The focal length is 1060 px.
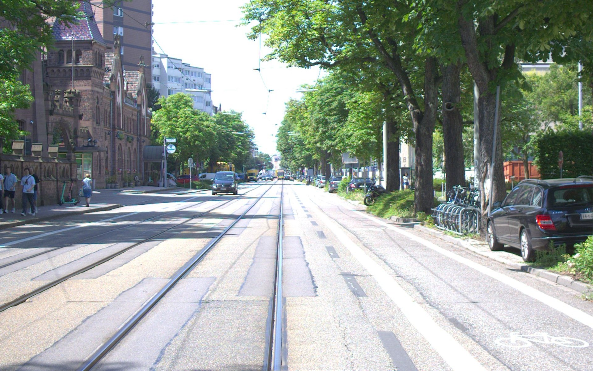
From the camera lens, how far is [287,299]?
41.2ft

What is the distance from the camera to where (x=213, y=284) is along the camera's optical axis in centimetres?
1440

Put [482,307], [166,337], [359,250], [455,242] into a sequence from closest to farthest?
[166,337] < [482,307] < [359,250] < [455,242]

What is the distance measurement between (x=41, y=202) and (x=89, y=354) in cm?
3240

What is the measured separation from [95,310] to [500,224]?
1177 cm

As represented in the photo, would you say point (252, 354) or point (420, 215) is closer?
point (252, 354)

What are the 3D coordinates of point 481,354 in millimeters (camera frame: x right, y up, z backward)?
(1600, -1469, -9059)

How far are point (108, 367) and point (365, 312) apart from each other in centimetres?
396

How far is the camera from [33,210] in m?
38.5

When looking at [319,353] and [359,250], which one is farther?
[359,250]

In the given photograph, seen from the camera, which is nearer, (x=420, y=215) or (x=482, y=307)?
(x=482, y=307)

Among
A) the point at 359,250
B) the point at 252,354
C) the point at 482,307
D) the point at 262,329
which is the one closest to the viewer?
the point at 252,354

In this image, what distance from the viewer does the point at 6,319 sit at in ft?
35.9

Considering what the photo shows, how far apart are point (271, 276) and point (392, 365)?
23.4 feet

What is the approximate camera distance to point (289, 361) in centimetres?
856

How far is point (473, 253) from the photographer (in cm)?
2099

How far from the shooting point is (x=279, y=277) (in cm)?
1519

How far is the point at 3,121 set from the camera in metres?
46.1

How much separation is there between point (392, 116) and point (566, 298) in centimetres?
3285

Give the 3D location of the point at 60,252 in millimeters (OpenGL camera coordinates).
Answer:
(-4472, -1343, -20246)

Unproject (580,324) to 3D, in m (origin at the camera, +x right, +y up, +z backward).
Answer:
(2.92, -1.45, -10.81)

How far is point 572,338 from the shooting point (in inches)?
388

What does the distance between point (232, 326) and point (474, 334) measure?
93.2 inches
